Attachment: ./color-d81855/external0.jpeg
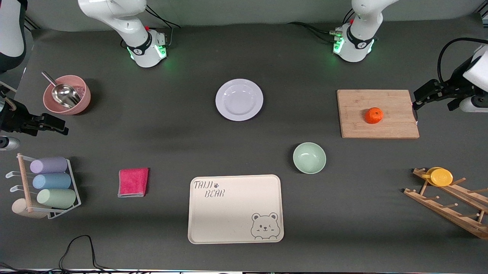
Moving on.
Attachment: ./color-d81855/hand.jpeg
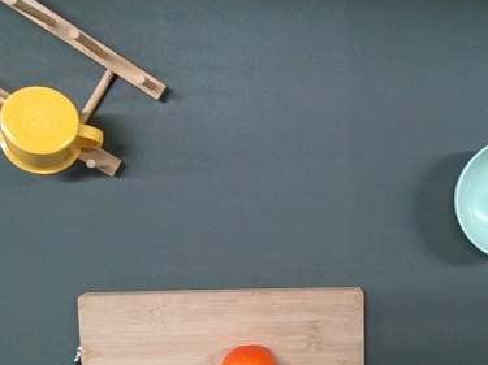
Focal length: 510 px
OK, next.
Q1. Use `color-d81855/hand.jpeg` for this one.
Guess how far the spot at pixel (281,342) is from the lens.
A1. ~57.8 centimetres

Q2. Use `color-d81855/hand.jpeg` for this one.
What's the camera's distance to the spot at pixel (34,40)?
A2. ~61.4 centimetres

